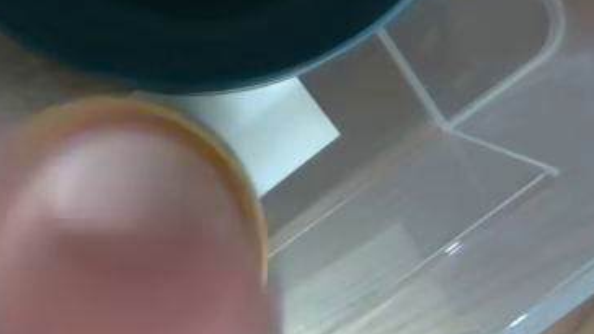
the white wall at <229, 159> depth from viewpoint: White wall not visible.
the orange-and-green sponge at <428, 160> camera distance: Not in frame.
